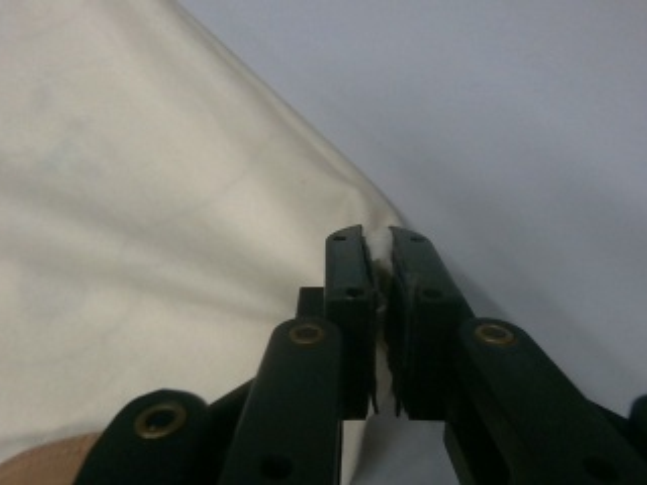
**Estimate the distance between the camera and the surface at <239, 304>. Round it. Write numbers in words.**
twelve centimetres

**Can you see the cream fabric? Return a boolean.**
true

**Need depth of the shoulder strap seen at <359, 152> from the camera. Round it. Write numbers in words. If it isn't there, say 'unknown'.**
unknown

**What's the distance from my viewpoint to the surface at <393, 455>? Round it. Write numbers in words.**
eleven centimetres

